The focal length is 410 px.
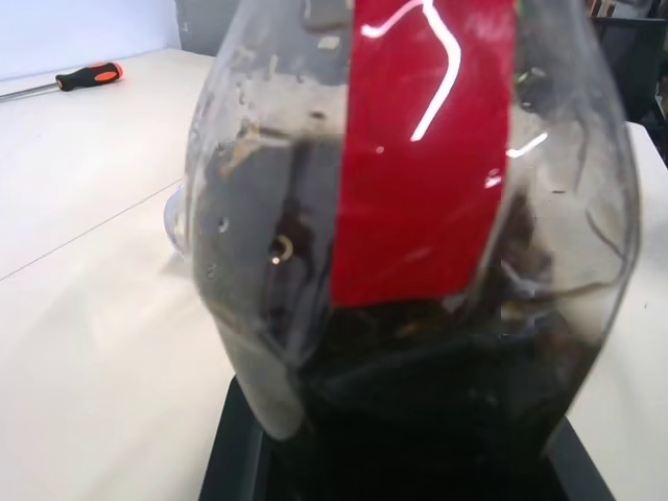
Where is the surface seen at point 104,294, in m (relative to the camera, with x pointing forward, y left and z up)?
(0.227, 0.127, -0.022)

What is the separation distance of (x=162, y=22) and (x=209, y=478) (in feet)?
2.993

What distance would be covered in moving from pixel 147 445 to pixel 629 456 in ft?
0.642

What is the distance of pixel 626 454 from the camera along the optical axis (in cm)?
16.9

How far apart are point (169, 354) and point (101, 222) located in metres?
0.142

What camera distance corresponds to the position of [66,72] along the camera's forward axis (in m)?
0.613

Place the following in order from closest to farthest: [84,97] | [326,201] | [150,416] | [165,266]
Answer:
[326,201] < [150,416] < [165,266] < [84,97]

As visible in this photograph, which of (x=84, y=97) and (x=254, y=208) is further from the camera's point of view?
(x=84, y=97)

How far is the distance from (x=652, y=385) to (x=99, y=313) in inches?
11.12

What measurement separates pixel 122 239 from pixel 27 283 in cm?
5.9

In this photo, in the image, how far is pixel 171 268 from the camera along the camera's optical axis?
25.1cm

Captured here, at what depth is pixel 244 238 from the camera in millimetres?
126

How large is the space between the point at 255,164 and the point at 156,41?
793mm

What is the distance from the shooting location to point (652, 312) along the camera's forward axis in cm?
24.2

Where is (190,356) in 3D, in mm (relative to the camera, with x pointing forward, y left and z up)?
(196, 68, -49)

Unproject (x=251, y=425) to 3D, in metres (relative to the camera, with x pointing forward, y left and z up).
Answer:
(0.063, 0.013, -0.026)

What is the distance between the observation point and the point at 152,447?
15.8cm

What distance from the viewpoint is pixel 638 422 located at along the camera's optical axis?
0.182 metres

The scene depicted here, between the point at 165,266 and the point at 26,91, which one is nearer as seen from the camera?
the point at 165,266

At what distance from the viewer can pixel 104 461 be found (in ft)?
0.498

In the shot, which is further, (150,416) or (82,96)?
(82,96)

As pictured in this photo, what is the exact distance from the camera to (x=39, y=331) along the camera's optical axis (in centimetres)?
20.1

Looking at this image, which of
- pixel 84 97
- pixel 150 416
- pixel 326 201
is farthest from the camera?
pixel 84 97
